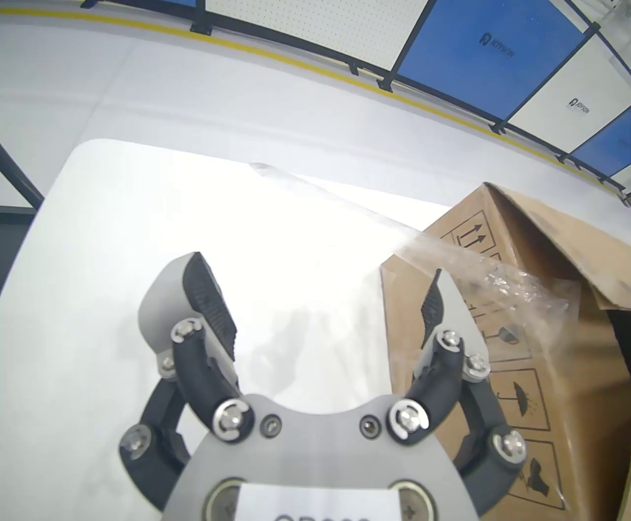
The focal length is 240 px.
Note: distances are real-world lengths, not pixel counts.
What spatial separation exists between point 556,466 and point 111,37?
222.3cm

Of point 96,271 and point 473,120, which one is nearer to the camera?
point 96,271

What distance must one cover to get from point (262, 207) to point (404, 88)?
8.415ft

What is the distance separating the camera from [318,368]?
239 millimetres

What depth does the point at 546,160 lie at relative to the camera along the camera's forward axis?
2.767 meters

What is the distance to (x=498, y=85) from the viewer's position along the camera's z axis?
2.055m

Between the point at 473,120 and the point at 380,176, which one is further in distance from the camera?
the point at 473,120

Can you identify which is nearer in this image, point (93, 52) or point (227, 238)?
point (227, 238)

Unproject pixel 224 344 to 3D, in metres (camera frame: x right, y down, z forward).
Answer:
(-0.038, 0.033, 0.092)

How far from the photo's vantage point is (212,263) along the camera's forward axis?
0.814 ft

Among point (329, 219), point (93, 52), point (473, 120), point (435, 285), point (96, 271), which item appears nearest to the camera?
point (435, 285)

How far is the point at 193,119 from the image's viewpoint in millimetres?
1165

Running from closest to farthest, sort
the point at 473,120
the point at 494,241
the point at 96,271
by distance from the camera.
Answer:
the point at 494,241, the point at 96,271, the point at 473,120

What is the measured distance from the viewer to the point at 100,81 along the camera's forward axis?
1.063 metres

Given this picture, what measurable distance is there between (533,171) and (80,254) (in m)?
3.514

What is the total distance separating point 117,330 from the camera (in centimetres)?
19.7

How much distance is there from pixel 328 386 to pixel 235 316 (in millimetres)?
117

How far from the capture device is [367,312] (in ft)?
0.928

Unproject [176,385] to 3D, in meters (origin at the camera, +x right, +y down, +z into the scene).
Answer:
(-0.050, 0.043, 0.078)

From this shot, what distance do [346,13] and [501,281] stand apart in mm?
2292

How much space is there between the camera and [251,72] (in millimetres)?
1486

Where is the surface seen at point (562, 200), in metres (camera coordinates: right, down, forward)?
(2.670, -0.665, 2.426)

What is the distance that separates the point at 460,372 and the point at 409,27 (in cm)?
250.5
